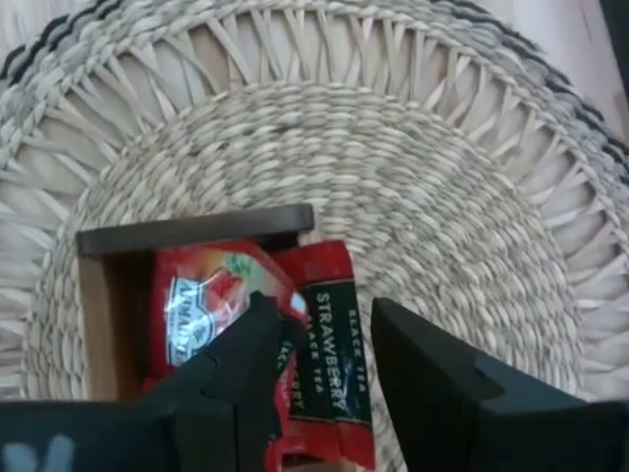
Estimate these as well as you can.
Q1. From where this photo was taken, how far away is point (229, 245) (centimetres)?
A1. approximately 12.7 centimetres

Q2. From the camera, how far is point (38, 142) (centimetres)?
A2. approximately 17.4 centimetres

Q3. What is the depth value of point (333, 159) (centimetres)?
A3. approximately 19.9 centimetres

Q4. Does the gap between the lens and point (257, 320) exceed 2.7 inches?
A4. yes

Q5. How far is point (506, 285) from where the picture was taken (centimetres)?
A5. approximately 20.9 centimetres

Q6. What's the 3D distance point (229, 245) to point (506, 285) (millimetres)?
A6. approximately 144 millimetres

